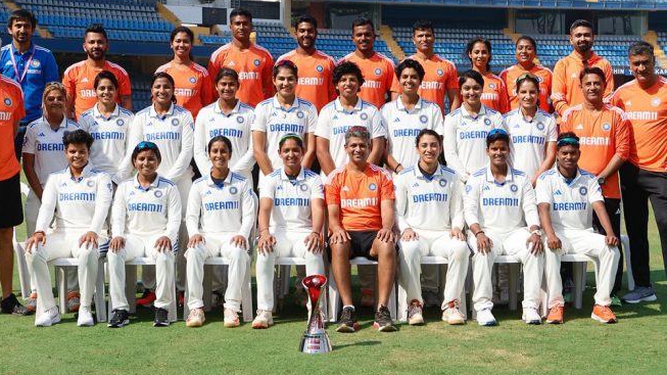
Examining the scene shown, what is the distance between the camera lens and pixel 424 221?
7083 mm

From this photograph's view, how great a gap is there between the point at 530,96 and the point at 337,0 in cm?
3393

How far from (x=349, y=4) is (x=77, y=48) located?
47.8 feet

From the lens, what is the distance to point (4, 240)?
7.20 meters

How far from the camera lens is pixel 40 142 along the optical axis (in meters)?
7.50

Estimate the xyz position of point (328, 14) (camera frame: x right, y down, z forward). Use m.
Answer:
(-0.24, -8.15, 42.08)

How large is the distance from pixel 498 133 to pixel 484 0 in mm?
35720

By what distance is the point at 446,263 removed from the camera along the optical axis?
680 centimetres

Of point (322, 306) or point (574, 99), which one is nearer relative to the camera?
point (322, 306)

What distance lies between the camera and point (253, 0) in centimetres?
4262

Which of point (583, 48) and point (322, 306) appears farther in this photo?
point (583, 48)

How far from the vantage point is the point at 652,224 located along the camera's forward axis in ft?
43.1

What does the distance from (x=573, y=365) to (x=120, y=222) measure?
3.56 m

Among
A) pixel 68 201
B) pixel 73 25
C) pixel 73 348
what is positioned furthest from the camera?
pixel 73 25

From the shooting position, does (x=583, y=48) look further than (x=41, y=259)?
Yes

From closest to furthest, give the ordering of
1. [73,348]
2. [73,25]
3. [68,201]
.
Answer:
[73,348]
[68,201]
[73,25]

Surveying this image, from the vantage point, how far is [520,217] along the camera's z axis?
7.13 meters

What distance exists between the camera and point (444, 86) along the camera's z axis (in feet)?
28.3

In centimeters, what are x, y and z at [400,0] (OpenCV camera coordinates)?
(307, -852, 4069)

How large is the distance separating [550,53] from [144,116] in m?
36.9

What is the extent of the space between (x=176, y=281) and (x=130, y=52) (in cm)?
2735

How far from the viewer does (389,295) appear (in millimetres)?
6670

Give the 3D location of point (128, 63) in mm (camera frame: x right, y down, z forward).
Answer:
(-8556, -5150, 37064)
